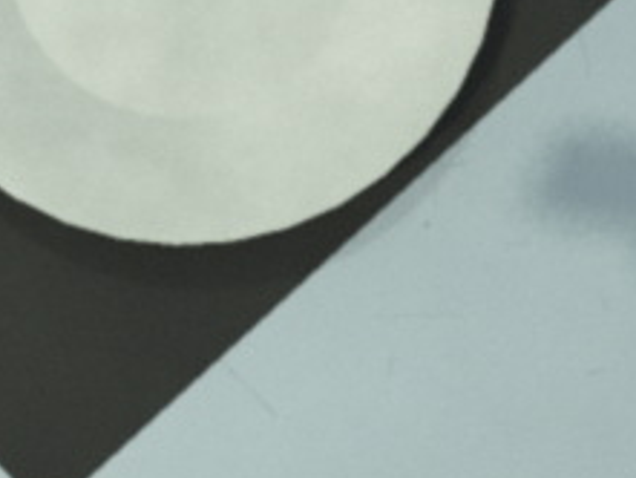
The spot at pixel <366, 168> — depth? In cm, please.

34 centimeters.

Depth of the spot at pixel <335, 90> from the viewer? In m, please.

0.36 meters.

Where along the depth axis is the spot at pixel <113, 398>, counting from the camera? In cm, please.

34 centimeters.

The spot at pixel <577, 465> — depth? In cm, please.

36 centimeters.

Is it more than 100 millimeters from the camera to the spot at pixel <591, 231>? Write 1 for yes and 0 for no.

1

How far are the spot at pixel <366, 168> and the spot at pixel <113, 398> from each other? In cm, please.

11 centimeters.

